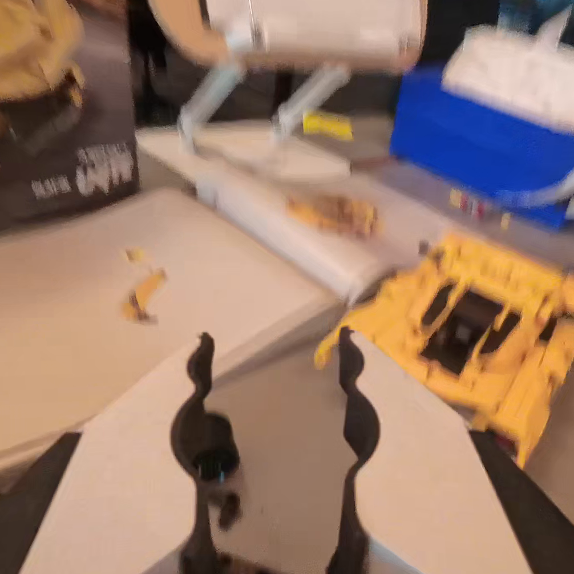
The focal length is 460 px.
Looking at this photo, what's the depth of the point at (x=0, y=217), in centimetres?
35.4

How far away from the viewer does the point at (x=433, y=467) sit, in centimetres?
8.0

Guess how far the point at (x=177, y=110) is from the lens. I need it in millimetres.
2653

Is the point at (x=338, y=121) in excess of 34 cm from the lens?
Yes.

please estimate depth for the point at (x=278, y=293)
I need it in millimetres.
329

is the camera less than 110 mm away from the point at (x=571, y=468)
No.

